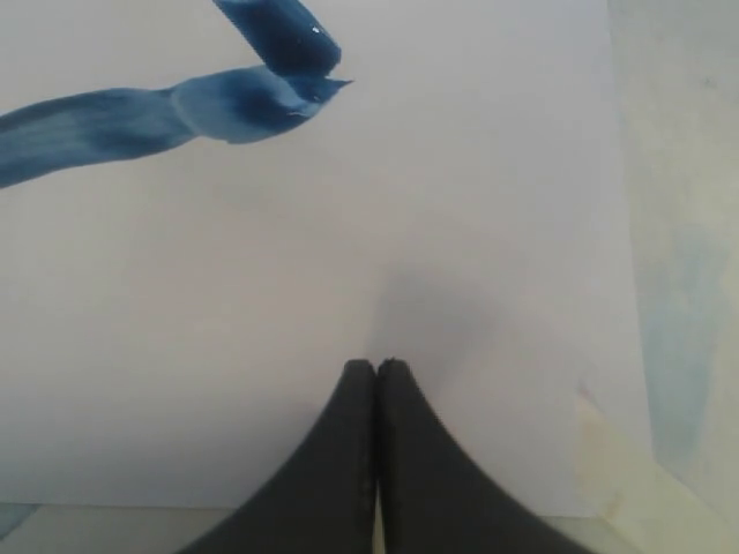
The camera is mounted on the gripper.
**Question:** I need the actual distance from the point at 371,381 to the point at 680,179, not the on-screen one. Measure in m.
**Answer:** About 0.129 meters

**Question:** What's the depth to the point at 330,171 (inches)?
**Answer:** About 5.8 inches

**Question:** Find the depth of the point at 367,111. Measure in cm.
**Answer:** About 15.7 centimeters

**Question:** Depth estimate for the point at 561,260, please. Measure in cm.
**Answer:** About 15.7 centimeters

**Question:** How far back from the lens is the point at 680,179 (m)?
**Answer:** About 0.177 meters

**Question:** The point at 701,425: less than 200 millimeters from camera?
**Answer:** Yes

